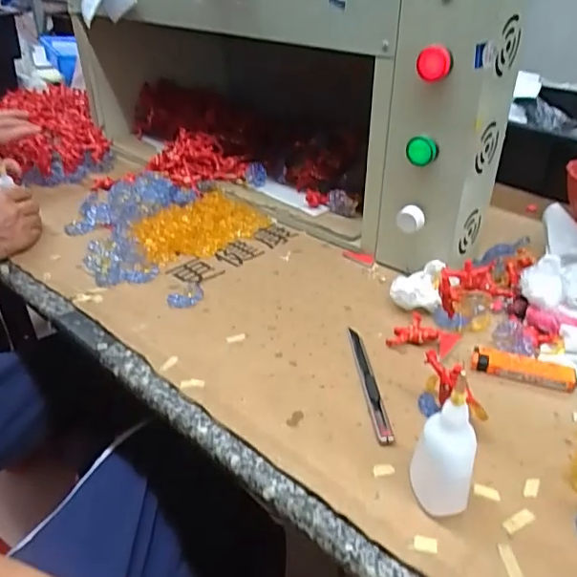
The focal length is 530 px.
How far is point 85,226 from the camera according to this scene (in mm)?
697

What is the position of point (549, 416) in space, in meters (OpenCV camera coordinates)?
(0.204, 0.100, 0.415)

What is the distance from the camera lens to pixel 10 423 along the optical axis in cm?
63.9

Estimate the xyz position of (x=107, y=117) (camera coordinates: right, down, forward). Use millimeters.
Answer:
(-339, -321, 995)

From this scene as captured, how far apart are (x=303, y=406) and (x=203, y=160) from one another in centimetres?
48.7

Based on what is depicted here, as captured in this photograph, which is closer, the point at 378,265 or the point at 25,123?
the point at 378,265

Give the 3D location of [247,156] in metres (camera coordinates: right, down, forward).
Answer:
(-0.062, -0.202, 0.812)

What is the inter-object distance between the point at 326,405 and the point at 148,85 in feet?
2.696

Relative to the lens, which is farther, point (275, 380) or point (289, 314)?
point (289, 314)

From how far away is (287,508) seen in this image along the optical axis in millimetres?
359

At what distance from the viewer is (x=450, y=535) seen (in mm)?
325

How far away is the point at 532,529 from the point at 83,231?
600mm

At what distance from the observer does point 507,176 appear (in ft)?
2.556

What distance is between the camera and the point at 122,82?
3.296 feet

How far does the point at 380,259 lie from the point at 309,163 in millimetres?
189

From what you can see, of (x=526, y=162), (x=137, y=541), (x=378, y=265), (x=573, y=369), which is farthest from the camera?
(x=526, y=162)

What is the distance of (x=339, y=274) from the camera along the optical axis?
602 mm

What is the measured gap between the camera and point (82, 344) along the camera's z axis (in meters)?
0.509

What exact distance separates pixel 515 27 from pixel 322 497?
42.2 cm

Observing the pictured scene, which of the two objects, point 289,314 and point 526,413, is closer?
point 526,413

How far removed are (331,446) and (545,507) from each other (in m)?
0.145

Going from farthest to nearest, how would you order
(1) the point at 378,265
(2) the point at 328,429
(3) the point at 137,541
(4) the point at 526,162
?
(4) the point at 526,162 > (1) the point at 378,265 > (3) the point at 137,541 > (2) the point at 328,429

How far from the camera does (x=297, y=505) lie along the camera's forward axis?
1.174ft
